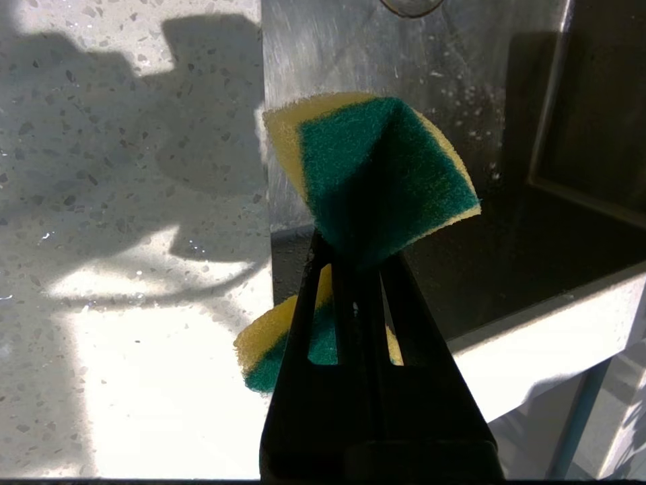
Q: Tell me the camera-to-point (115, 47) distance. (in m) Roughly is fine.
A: Roughly 0.14 m.
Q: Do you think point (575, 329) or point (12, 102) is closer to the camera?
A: Point (12, 102).
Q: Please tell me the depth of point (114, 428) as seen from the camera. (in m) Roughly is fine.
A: Roughly 0.19 m.
